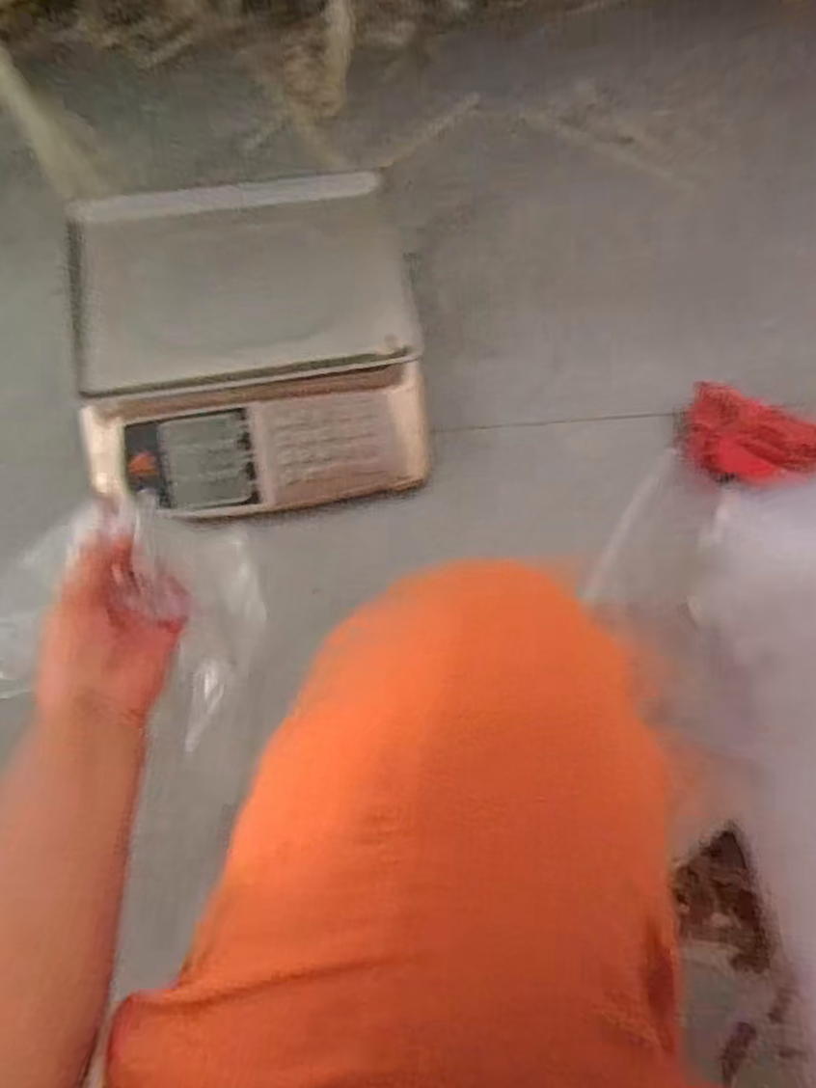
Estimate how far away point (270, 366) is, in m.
0.69
